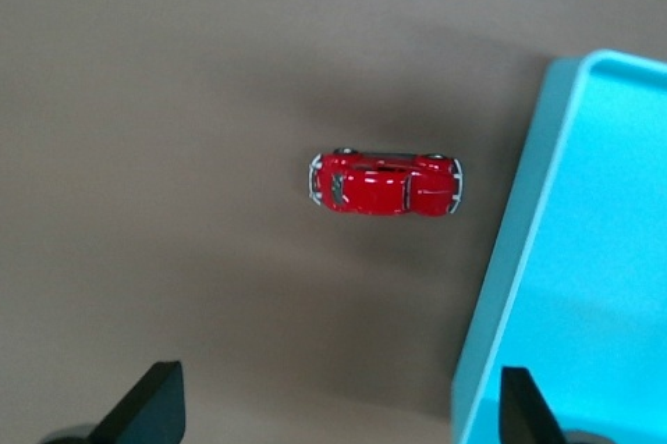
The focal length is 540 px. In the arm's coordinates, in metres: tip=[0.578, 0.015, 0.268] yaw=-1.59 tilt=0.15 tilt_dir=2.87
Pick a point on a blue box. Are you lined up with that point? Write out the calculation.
Blue box: pixel (652, 288)
Going straight down, the gripper lands at: (376, 180)
Error right in the image ≈ 0.224 m
Error up in the image ≈ -0.100 m
Image right, in the arm's axes = (cos(yaw), sin(yaw)) = (cos(-1.59), sin(-1.59)) = (-0.019, -1.000)
Image up, in the arm's axes = (-sin(yaw), cos(yaw)) = (1.000, -0.019)
Move = error right * image right + error up * image up = 0.224 * (-0.019, -1.000) + (-0.100) * (1.000, -0.019) = (-0.104, -0.222) m
New position = tip + move = (0.578, 0.015) + (-0.104, -0.222) = (0.474, -0.207) m
Length of the move = sqrt((-0.104)^2 + (-0.222)^2) = 0.245 m
Lined up (within 0.02 m)? 0.245 >= 0.02, so no
